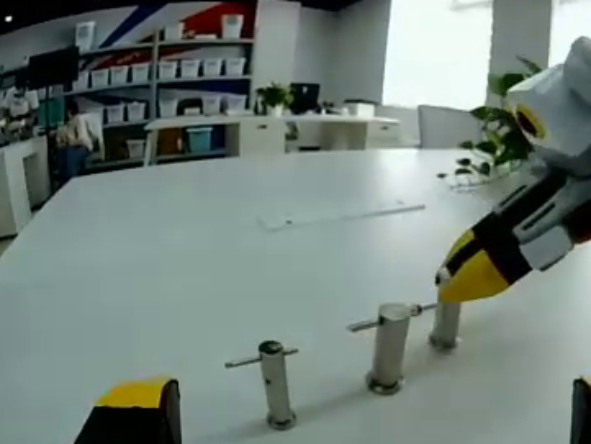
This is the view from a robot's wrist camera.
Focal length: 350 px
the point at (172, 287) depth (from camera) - 35 cm
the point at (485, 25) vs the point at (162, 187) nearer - the point at (162, 187)
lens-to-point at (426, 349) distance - 25 cm
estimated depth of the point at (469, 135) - 166 cm
